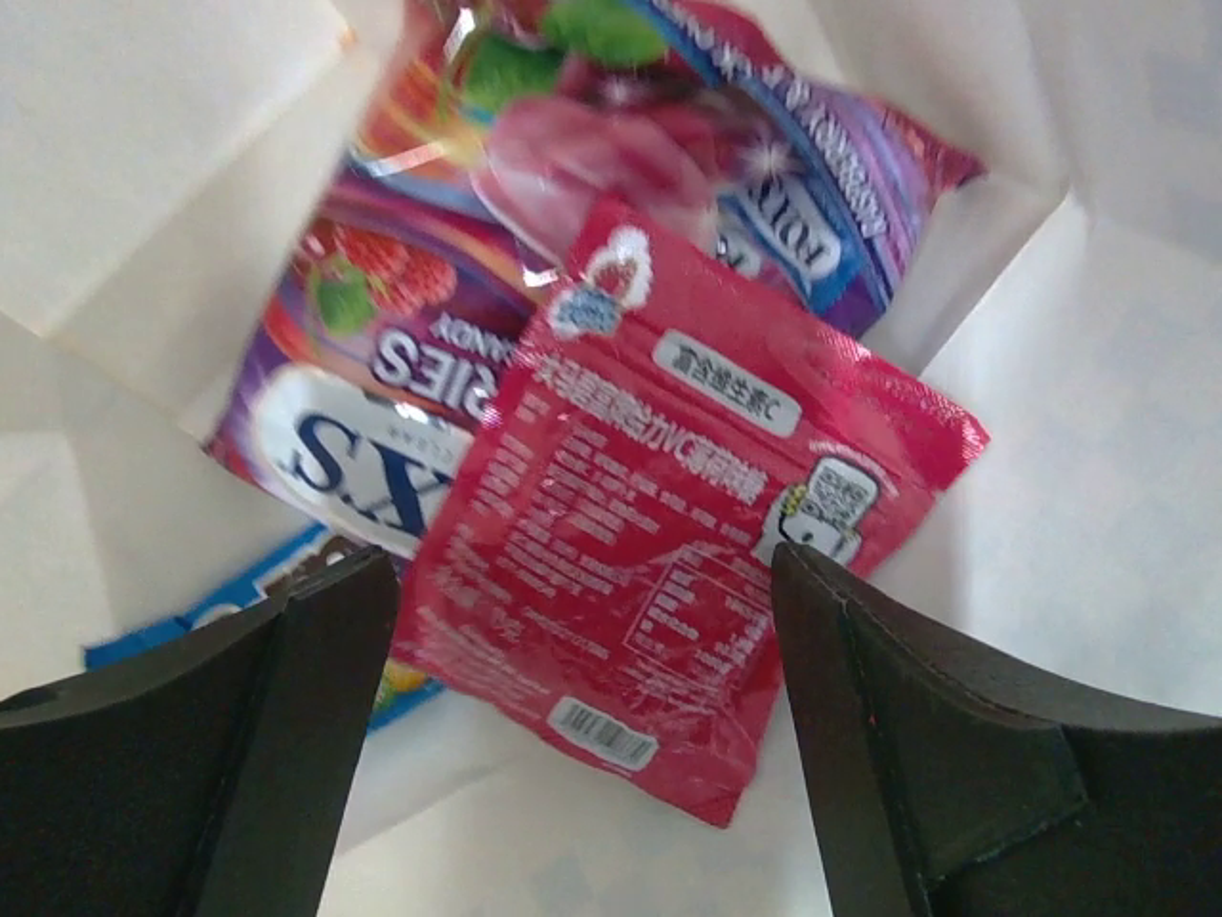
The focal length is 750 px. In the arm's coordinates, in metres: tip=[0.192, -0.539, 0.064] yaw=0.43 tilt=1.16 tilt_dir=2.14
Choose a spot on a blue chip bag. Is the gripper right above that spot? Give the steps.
Blue chip bag: at (405, 688)
Spot straight below the gripper: (581, 561)
Error right in the image ~ -0.061 m
Error up in the image ~ -0.025 m
Image right, in the arm's axes = (cos(yaw), sin(yaw)) = (cos(0.43), sin(0.43)) = (0.909, 0.417)
Image up, in the arm's axes = (-sin(yaw), cos(yaw)) = (-0.417, 0.909)
Move = error right * image right + error up * image up = -0.061 * (0.909, 0.417) + (-0.025) * (-0.417, 0.909) = (-0.045, -0.048) m
Target = tip + move = (0.192, -0.539) + (-0.045, -0.048) = (0.147, -0.587) m
Length of the move = sqrt((-0.045)**2 + (-0.048)**2) = 0.066 m
Lined up (within 0.02 m)? 0.066 >= 0.02, so no
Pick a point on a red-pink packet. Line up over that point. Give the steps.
Red-pink packet: at (669, 377)
Spot straight below the gripper: (581, 561)
Error right in the image ~ 0.023 m
Error up in the image ~ 0.029 m
Image right, in the arm's axes = (cos(yaw), sin(yaw)) = (cos(0.43), sin(0.43)) = (0.909, 0.417)
Image up, in the arm's axes = (-sin(yaw), cos(yaw)) = (-0.417, 0.909)
Move = error right * image right + error up * image up = 0.023 * (0.909, 0.417) + 0.029 * (-0.417, 0.909) = (0.009, 0.036) m
Target = tip + move = (0.192, -0.539) + (0.009, 0.036) = (0.201, -0.503) m
Length of the move = sqrt(0.009**2 + 0.036**2) = 0.037 m
Already lined up (within 0.02 m)? 0.037 >= 0.02, so no
